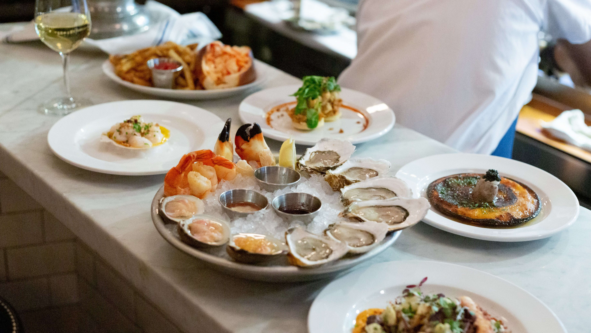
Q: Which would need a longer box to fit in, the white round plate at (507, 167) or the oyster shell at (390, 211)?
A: The white round plate.
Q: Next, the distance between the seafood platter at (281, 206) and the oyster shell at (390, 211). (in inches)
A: 5.2 inches.
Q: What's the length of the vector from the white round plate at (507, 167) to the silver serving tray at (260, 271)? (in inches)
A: 20.0 inches.
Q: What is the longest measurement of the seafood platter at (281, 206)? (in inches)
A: 12.9 inches.
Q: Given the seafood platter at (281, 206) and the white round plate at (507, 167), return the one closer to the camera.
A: The seafood platter.
